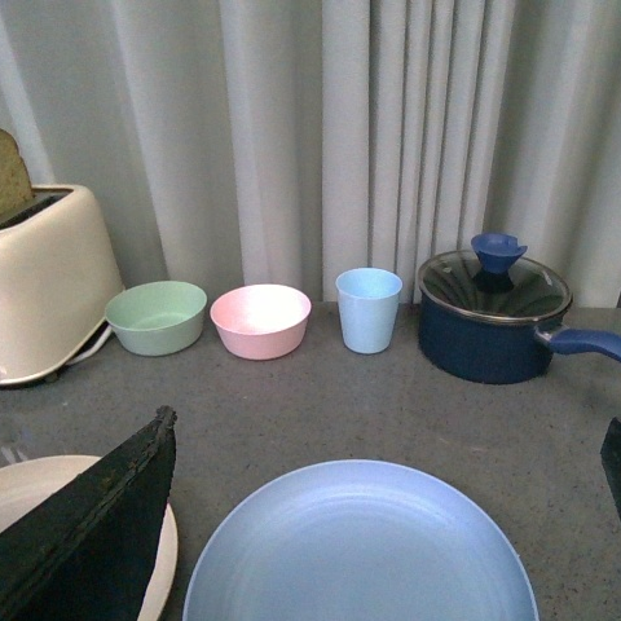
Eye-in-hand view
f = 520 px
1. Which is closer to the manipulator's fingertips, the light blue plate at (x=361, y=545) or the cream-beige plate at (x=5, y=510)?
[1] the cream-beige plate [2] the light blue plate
2
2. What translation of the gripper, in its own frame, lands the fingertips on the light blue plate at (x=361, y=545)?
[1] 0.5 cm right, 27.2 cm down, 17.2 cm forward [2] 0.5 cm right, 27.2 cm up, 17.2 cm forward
1
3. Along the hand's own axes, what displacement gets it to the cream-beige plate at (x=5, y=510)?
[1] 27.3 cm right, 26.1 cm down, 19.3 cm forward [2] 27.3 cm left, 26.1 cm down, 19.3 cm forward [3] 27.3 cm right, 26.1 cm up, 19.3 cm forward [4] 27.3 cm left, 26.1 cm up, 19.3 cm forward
2
